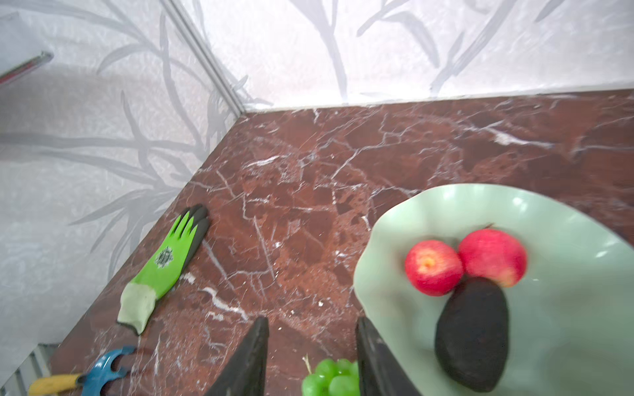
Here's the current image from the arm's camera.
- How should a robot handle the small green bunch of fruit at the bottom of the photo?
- It should grip the bunch gently so that the fruit isn't squashed.
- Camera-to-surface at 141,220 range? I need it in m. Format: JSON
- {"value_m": 0.593}
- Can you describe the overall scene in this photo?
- A dark reddish-brown marbled surface with pale veins holds a pale green dish containing two red fruits and a dark, avocado-like item. A bunch of green grapes sits near the gripper's black fingers, and a green fork-like utensil and a blue-headed tool lie on the left. Behind the surface are pale walls with a grey leafy pattern.
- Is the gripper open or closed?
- The gripper is open, with a gap between its two fingers.
